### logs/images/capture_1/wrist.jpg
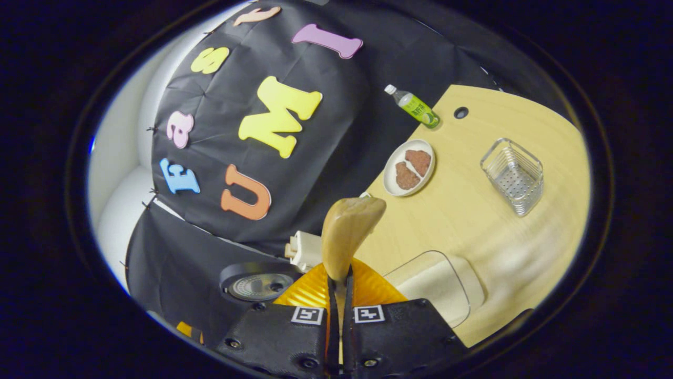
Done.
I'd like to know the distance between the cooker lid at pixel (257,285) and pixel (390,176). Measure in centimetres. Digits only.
58.0
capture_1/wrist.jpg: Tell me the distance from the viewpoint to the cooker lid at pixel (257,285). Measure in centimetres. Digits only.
36.9
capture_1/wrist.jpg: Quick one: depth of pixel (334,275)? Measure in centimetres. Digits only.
10.9
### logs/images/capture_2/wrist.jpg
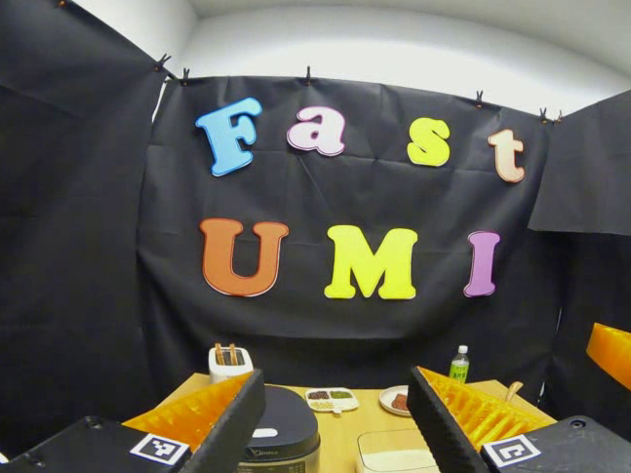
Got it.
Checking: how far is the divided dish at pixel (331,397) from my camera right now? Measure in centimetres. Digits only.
79.5
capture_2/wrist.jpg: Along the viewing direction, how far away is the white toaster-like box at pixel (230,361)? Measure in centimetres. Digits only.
77.3
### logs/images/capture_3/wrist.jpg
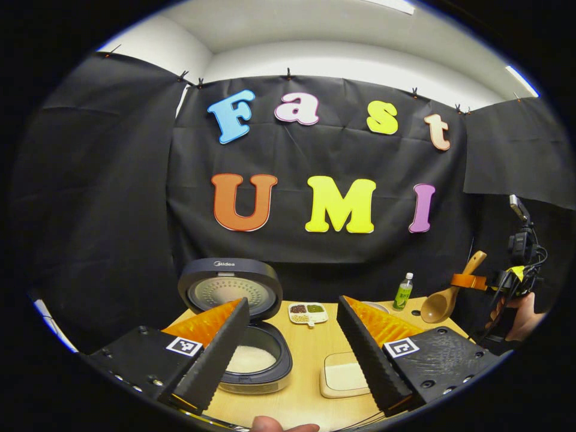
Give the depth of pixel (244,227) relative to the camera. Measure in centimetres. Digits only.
87.4
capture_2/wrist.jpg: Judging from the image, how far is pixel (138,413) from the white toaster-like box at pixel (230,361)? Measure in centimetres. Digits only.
55.3
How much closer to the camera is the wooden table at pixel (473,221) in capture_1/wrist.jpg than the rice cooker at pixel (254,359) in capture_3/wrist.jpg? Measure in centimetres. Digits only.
9.2
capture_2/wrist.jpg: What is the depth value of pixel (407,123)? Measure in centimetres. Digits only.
109.1
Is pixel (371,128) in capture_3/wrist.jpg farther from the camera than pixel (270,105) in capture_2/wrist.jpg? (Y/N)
N
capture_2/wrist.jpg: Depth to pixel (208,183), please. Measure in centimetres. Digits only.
107.4
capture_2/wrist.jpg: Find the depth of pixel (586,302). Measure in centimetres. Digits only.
82.9
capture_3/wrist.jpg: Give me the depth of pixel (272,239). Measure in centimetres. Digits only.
87.7
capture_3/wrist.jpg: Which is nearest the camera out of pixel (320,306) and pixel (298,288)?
pixel (320,306)
